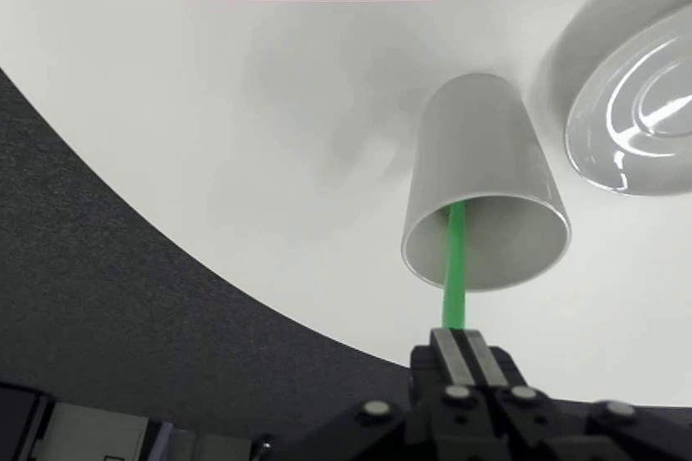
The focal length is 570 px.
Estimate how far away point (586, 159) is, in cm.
35.9
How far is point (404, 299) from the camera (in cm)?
55.5
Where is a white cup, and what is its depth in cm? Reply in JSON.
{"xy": [481, 167], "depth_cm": 28.0}
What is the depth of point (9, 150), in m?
1.426
